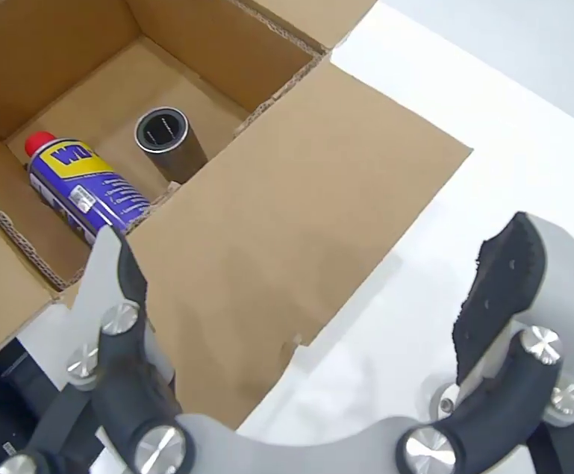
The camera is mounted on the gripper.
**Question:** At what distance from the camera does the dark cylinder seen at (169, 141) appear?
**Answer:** 353 mm

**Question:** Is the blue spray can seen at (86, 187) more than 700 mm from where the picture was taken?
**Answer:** no

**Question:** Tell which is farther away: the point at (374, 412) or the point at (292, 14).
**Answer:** the point at (374, 412)

